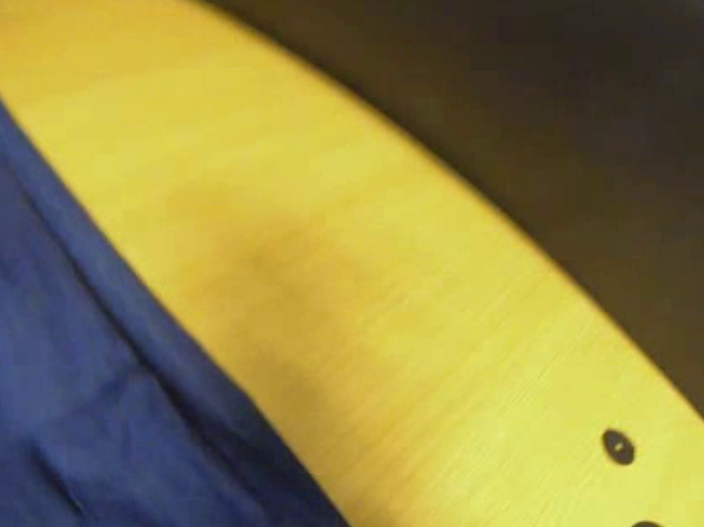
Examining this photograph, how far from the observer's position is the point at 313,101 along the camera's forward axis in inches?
16.15

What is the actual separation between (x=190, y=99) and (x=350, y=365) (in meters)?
0.26

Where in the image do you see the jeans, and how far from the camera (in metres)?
(14, 413), 0.176 metres

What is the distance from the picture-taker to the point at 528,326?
32.2 centimetres

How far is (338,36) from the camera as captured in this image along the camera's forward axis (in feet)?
1.29

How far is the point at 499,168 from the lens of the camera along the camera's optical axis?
0.36 meters

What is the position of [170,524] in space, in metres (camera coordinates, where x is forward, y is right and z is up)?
(0.174, -0.073, -0.106)

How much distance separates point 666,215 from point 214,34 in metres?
0.41

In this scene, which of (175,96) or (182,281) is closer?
(182,281)

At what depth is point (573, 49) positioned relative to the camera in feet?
0.83

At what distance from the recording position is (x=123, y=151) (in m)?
0.32

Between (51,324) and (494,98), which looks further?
(494,98)

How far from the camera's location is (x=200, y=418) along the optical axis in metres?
0.21

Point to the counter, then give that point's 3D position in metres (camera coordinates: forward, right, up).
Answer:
[383, 279], at (0.311, 0.018, -0.010)

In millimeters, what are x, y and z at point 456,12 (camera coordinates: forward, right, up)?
(297, 56, 181)

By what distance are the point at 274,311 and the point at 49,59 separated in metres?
0.34

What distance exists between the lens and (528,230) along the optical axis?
0.38m
